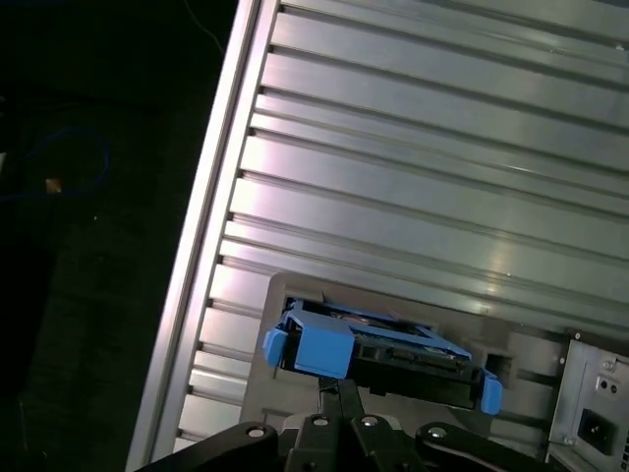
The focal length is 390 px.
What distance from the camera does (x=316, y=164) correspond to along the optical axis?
0.354 m

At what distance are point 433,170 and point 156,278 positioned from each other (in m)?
1.010

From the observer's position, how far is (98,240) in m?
1.168

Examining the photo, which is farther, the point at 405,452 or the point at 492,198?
the point at 492,198

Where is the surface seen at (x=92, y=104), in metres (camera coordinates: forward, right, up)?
(1.187, -0.685, 0.420)

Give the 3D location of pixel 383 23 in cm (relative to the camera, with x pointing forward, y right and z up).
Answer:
(35.6, 6.4, 20.1)

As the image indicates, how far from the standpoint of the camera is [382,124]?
355mm

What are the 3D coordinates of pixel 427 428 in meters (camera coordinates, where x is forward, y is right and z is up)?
(0.110, 0.032, -0.053)

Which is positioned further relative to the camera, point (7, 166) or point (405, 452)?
point (7, 166)

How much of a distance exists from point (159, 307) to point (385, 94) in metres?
1.016

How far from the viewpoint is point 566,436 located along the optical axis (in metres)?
0.332

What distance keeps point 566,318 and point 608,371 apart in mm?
54

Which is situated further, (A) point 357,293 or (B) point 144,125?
(B) point 144,125

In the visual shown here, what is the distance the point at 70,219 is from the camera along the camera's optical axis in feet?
3.842

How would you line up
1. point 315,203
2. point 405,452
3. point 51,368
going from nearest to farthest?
point 405,452, point 315,203, point 51,368

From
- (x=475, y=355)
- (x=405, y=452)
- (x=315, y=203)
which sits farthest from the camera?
(x=315, y=203)

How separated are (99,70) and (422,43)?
1183 mm

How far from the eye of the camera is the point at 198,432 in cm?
34.4

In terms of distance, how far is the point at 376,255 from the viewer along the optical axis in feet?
1.153

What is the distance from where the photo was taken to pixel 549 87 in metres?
0.356

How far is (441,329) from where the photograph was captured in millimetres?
343

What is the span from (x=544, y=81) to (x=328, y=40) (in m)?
0.203

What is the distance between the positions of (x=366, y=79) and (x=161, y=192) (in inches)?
37.91
